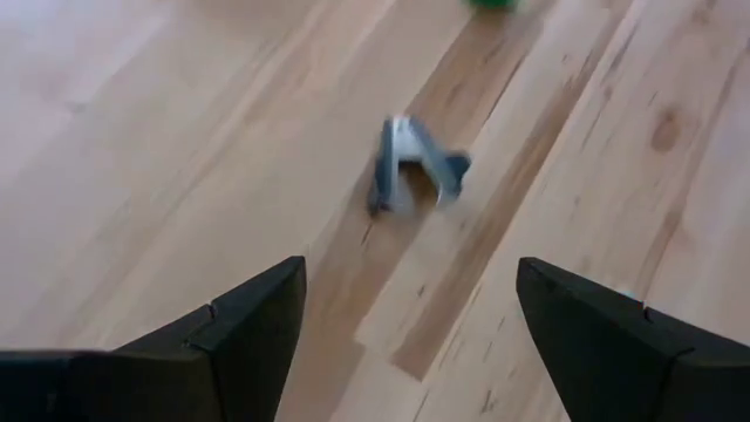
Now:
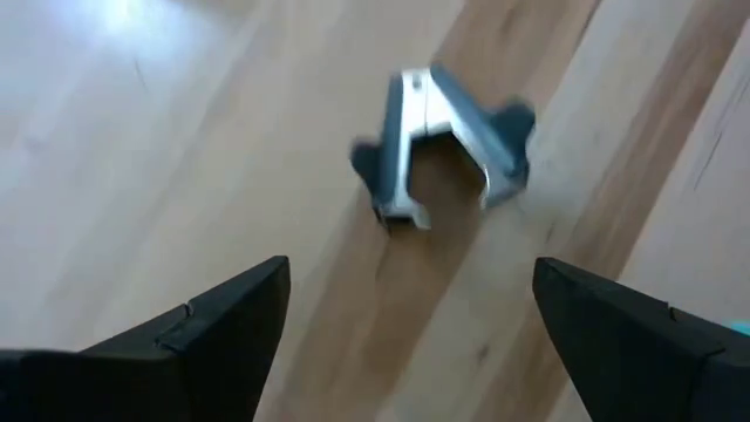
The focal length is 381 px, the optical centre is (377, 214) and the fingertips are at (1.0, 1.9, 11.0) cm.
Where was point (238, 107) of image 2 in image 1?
[268, 117]
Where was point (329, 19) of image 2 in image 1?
[341, 68]
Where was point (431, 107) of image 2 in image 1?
[409, 144]
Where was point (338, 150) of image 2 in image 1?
[340, 157]
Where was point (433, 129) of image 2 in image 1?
[411, 158]
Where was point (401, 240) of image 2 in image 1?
[379, 220]
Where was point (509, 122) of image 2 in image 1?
[454, 161]
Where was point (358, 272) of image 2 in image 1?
[350, 239]
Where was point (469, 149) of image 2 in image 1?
[429, 173]
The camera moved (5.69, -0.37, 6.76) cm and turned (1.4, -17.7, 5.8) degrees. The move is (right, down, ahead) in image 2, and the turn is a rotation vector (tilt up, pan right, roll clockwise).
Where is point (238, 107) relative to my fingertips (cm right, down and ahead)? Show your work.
In image 1: (268, 117)
Lens distortion: small
Without the rotation = (268, 117) rotated by (-1.4, 17.7, -5.8) degrees = (380, 136)
Shift in x = 380 - 238 = 142 px
Pixels from centre = 380 - 377 = 3 px
Depth = (focal length * move right - pixels from centre * move ahead) / shift = (381 * 5.69 - 3 * 6.76) / 142 = (2167.89 - 20.28) / 142 = 2147.61 / 142 = 15.1 cm
Right of the camera = (x - centre x) * depth / focal length = (238 - 377) * 15.1 / 381 = -5.5 cm
Down from the camera = (y - centre y) * depth / focal length = (107 - 214) * 15.1 / 381 = -4.2 cm
From the fingertips = (right, down, depth) - fingertips = (-5.5, -4.2, 15.1) - (1.0, 1.9, 11.0) = (-6.5, -6.1, 4.1) cm
Between the fingers? no
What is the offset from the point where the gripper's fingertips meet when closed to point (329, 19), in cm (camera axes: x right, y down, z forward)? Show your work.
In image 1: (341, 68)
Lens distortion: small
Without the rotation = (341, 68) rotated by (-1.4, 17.7, -5.8) degrees = (445, 75)
Shift in x = 445 - 329 = 116 px
Pixels from centre = 445 - 377 = 68 px
Depth = (focal length * move right - pixels from centre * move ahead) / shift = (381 * 5.69 - 68 * 6.76) / 116 = (2167.89 - 459.68) / 116 = 1708.21 / 116 = 14.7 cm
Right of the camera = (x - centre x) * depth / focal length = (329 - 377) * 14.7 / 381 = -1.9 cm
Down from the camera = (y - centre y) * depth / focal length = (19 - 214) * 14.7 / 381 = -7.5 cm
From the fingertips = (right, down, depth) - fingertips = (-1.9, -7.5, 14.7) - (1.0, 1.9, 11.0) = (-2.9, -9.4, 3.7) cm
Between the fingers? no
